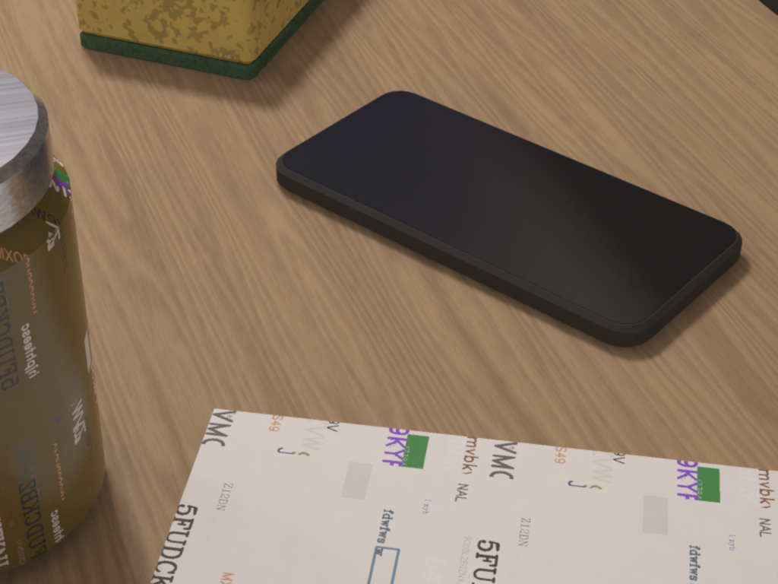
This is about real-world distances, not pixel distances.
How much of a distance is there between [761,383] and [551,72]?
0.181 m

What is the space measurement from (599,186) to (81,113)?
0.183m

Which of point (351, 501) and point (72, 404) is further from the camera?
point (351, 501)

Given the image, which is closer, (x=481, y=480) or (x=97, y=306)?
(x=481, y=480)

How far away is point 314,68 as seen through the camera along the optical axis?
0.585m

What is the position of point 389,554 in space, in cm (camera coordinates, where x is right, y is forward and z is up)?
(0.0, 39.0, -6.4)

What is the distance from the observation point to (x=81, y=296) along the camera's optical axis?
0.369 metres

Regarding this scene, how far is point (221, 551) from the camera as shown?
390mm

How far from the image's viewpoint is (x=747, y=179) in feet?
1.734

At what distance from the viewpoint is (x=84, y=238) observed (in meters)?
0.496

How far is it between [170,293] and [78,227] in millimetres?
47

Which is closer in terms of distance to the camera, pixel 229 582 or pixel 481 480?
pixel 229 582

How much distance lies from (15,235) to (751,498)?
0.643 feet

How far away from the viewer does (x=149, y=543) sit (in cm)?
39.2

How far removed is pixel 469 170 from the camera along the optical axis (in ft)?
1.690

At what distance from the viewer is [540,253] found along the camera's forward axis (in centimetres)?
47.8

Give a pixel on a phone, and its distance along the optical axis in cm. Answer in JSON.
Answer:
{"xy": [513, 216], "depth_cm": 49.4}

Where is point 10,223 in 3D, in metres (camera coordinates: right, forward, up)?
(-0.079, 0.333, 0.014)
